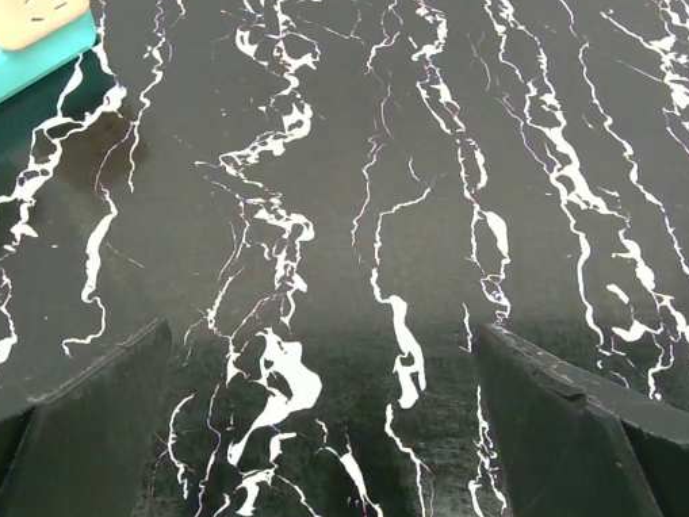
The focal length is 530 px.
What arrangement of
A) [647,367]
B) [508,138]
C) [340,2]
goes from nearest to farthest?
[647,367], [508,138], [340,2]

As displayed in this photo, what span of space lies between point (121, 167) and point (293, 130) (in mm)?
94

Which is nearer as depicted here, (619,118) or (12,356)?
(12,356)

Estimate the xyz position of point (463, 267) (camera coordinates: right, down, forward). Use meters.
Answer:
(0.058, 0.004, 0.258)

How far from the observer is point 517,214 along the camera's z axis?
0.912 ft

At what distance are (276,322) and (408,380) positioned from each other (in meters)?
0.06

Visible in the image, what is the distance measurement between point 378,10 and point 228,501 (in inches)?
12.39

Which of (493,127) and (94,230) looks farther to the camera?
(493,127)

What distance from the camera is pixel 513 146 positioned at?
0.994 ft

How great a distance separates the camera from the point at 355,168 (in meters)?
0.29

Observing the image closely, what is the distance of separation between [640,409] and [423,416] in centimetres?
13.3

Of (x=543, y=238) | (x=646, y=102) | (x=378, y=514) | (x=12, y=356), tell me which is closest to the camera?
(x=378, y=514)

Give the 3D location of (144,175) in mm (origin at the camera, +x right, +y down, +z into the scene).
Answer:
(-104, -43, 273)

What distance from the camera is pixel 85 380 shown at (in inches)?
3.80

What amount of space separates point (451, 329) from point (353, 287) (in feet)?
0.16

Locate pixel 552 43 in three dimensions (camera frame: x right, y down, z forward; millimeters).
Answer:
(138, -142, 355)

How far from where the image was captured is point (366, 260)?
25.6 centimetres

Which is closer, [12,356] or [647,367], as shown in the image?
[12,356]

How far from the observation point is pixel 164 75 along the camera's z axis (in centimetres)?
31.3

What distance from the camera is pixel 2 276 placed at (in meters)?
0.24

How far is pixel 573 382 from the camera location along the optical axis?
10.5cm

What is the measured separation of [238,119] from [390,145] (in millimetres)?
86

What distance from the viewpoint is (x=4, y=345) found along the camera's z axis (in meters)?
0.22
